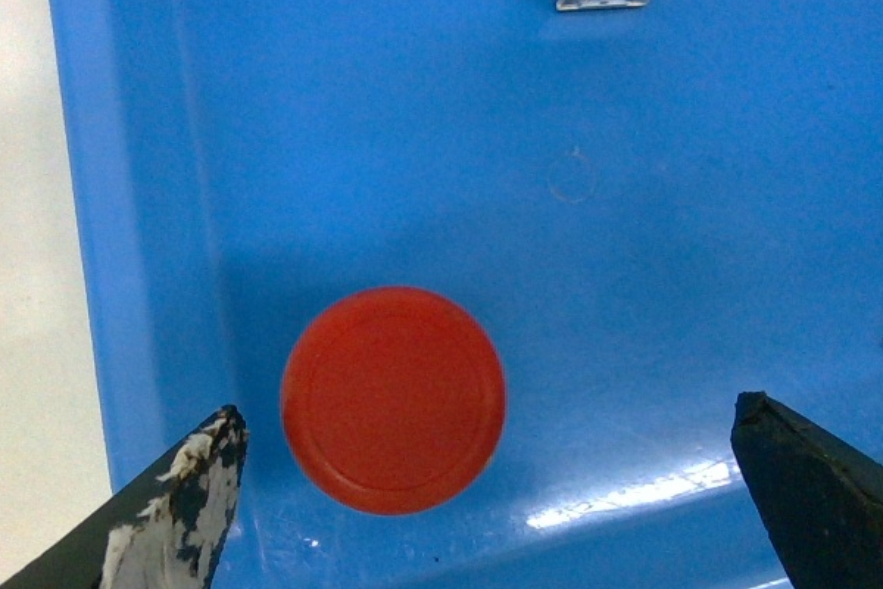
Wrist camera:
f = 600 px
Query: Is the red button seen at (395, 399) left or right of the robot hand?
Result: Left.
